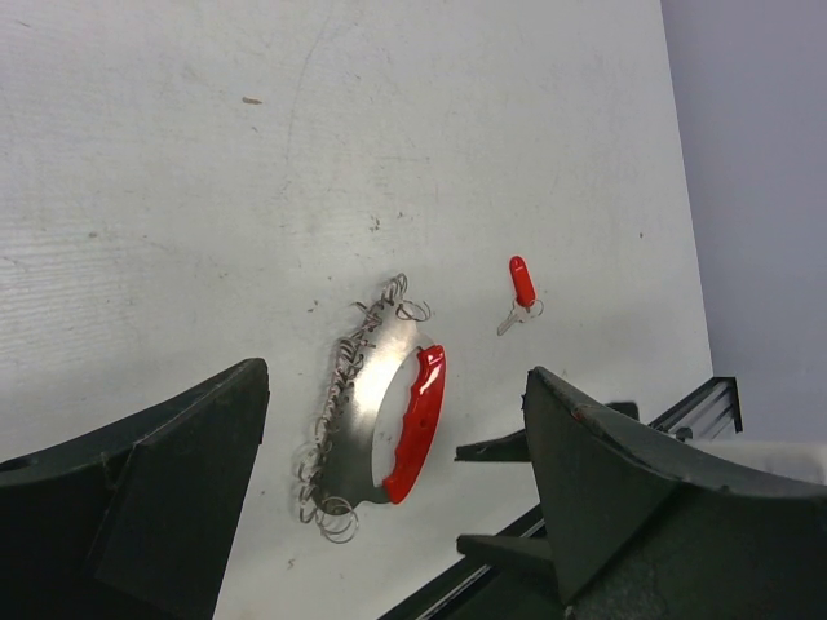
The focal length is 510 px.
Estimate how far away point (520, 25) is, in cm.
50.5
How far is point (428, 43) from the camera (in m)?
0.41
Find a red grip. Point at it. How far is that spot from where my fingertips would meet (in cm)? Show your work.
Where the fingertips would meet: at (393, 374), depth ≈ 14.9 cm
Red grip: at (420, 419), depth ≈ 37.3 cm
Ahead = object depth - fingertip depth = 37.3 - 14.9 = 22.4 cm
Right of the fingertips ≈ 1.2 cm
Down from the fingertips ≈ 5.8 cm
Straight-line distance = sqrt(ahead^2 + right^2 + down^2) = sqrt(22.4^2 + 1.2^2 + 5.8^2) = 23.2 cm
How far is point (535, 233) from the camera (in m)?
0.49
